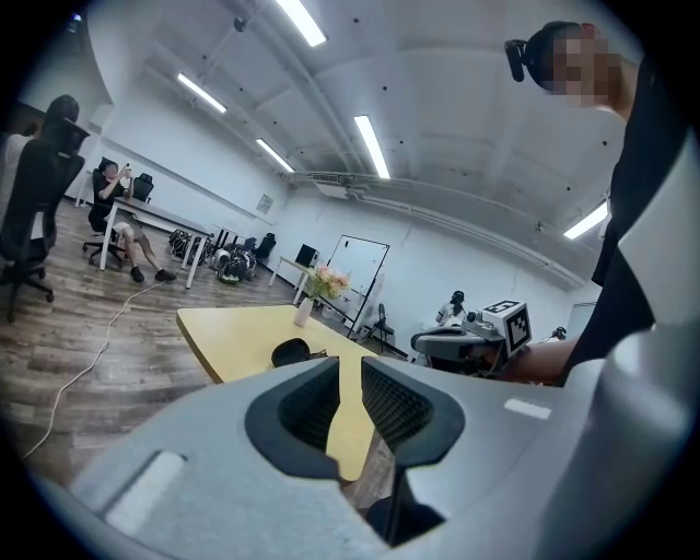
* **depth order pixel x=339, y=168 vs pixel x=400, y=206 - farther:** Pixel x=339, y=168
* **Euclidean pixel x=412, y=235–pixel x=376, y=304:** 5.8 feet
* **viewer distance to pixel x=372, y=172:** 11.6 feet
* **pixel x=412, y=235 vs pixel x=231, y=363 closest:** Pixel x=231, y=363
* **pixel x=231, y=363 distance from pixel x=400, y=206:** 12.0 feet
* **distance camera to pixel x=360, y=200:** 13.1 feet
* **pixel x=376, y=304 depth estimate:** 11.8 feet
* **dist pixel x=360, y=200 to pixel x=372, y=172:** 2.5 feet
